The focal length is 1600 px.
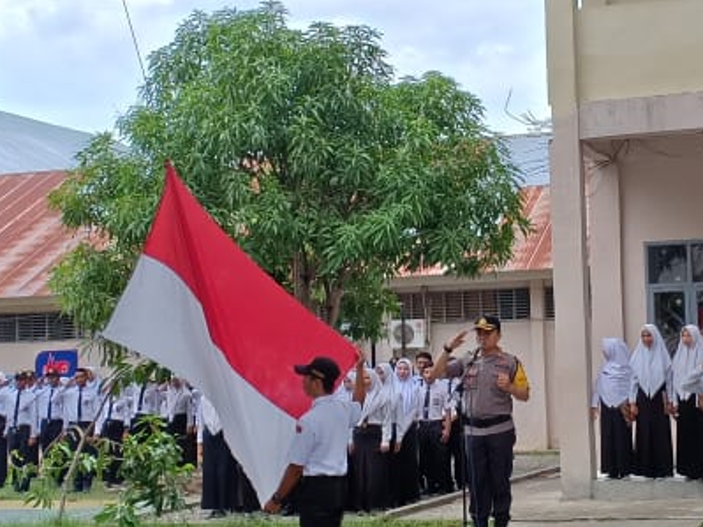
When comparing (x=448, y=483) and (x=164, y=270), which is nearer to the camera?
(x=164, y=270)

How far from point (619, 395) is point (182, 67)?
18.9 feet

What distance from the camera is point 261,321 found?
9.15 meters

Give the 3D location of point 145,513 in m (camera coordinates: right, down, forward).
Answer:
(-1.86, 2.28, 14.79)

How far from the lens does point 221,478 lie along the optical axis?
16354 millimetres

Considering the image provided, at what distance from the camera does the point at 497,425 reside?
10.8m

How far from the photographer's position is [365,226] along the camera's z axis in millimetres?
15899

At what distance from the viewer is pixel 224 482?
1638 cm

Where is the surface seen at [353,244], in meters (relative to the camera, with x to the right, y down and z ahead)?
(0.02, -0.19, 15.79)

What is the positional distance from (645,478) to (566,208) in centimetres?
276

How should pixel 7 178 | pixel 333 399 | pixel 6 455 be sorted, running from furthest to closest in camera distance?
1. pixel 7 178
2. pixel 6 455
3. pixel 333 399

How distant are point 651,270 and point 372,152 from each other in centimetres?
343

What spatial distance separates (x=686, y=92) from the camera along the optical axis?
50.4 feet

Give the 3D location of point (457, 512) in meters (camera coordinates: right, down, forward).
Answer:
(1.04, 2.44, 15.69)

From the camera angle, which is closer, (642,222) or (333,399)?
(333,399)

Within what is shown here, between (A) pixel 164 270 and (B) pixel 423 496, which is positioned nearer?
(A) pixel 164 270

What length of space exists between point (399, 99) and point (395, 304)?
299cm

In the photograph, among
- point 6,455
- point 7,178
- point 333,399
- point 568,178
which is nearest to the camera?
point 333,399

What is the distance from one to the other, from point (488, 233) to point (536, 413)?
813cm

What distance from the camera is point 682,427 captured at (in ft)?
49.6

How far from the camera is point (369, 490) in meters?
16.0

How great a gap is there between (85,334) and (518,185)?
8482 mm

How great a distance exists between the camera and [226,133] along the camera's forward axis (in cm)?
1576
